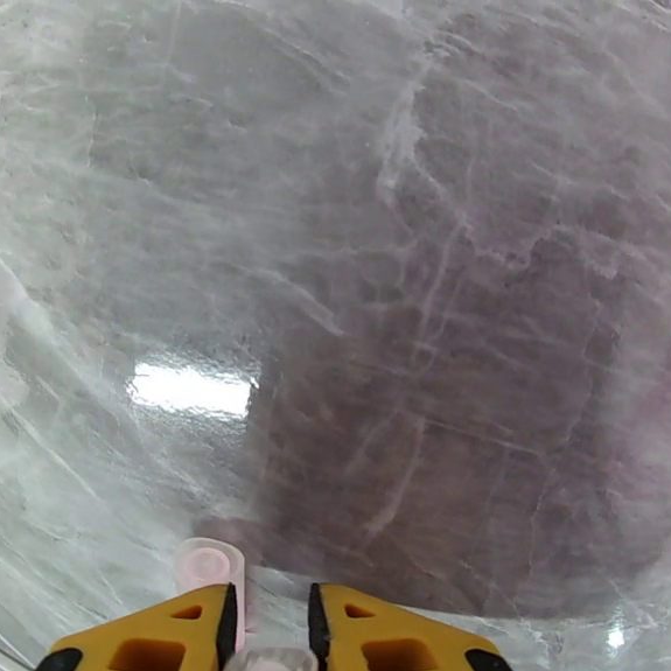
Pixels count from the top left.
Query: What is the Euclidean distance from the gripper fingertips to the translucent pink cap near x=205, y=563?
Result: 2.0 centimeters
